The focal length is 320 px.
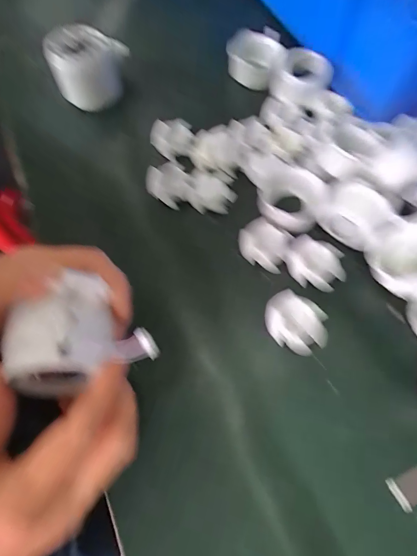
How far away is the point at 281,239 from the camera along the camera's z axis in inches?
10.96

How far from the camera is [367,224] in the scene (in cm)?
25.6

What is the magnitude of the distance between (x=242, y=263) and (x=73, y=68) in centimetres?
24.8

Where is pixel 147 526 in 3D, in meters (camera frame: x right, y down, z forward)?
(-0.050, 0.201, 0.259)

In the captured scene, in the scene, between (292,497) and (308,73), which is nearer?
(292,497)

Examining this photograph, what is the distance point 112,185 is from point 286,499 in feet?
1.077

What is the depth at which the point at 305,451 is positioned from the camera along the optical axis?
26.1cm

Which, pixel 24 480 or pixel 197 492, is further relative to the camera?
pixel 197 492

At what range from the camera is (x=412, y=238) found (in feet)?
0.863

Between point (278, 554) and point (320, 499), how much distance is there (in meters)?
0.051

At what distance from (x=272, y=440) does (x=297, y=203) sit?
0.215m

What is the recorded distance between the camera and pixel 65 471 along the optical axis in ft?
0.499

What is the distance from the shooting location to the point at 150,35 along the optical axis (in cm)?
55.5

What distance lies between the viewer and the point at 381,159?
0.888 feet

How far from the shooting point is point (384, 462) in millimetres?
241

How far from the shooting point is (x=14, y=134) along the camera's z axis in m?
0.345

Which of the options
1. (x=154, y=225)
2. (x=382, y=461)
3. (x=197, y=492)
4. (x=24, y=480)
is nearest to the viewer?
(x=24, y=480)

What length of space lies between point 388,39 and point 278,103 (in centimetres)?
12.2

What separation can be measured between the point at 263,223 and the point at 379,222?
0.094 m

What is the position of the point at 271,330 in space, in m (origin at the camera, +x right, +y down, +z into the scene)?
(0.051, 0.042, 0.257)

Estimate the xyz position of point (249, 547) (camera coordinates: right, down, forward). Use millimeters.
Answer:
(31, 206, 247)

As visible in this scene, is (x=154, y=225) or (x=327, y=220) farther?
(x=154, y=225)

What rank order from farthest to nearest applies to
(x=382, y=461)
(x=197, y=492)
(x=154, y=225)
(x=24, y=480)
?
(x=154, y=225), (x=197, y=492), (x=382, y=461), (x=24, y=480)
